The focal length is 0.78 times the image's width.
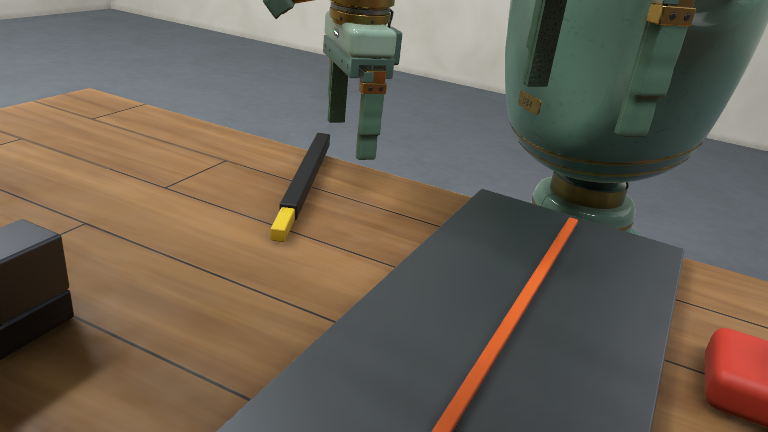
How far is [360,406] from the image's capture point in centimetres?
36.8

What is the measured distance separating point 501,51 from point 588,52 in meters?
3.610

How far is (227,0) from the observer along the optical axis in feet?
16.725

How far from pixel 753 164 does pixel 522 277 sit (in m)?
3.613

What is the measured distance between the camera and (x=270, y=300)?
0.479m

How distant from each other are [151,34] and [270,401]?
16.851 ft

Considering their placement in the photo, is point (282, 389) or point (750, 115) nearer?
point (282, 389)

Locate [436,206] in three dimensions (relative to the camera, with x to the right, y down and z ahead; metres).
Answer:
(0.058, -0.011, 0.667)

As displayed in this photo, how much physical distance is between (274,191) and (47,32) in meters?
4.829

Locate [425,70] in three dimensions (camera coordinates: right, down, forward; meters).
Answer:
(0.315, -1.103, 4.552)

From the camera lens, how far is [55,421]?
35.1 cm

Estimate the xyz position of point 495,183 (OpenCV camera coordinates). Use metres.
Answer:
(0.526, -0.153, 2.833)

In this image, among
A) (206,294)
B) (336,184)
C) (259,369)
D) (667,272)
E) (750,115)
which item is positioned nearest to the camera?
(259,369)

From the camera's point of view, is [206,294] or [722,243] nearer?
[206,294]

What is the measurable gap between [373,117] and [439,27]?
157.54 inches

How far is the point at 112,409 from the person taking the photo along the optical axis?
364 millimetres

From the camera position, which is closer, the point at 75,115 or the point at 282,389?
the point at 282,389

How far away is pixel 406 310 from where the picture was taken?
46.2 cm

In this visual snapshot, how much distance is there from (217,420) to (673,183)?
10.355ft

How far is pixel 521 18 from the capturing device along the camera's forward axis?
95.1 centimetres

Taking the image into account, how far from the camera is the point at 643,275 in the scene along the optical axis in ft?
1.799

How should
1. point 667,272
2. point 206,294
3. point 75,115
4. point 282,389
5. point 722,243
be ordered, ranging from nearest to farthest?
1. point 282,389
2. point 206,294
3. point 667,272
4. point 75,115
5. point 722,243

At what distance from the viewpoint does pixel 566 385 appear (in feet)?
1.327
